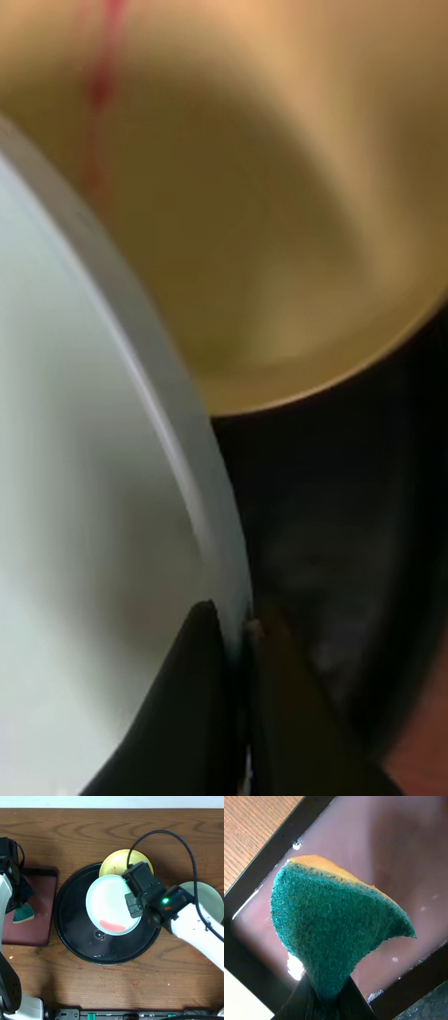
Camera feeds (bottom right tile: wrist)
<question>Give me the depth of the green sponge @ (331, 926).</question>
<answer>Roughly 6.7 centimeters</answer>
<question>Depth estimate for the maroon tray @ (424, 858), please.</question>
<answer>Roughly 18.9 centimeters</answer>
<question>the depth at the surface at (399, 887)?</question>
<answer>Roughly 19.7 centimeters</answer>
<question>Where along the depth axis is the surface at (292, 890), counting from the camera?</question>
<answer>Roughly 6.5 centimeters</answer>
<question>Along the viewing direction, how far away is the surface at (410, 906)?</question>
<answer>Roughly 19.9 centimeters</answer>
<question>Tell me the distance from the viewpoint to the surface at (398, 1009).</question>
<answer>Roughly 18.7 centimeters</answer>
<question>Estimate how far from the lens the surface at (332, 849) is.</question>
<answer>Roughly 19.5 centimeters</answer>
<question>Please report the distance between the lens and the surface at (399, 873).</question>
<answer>Roughly 19.4 centimeters</answer>
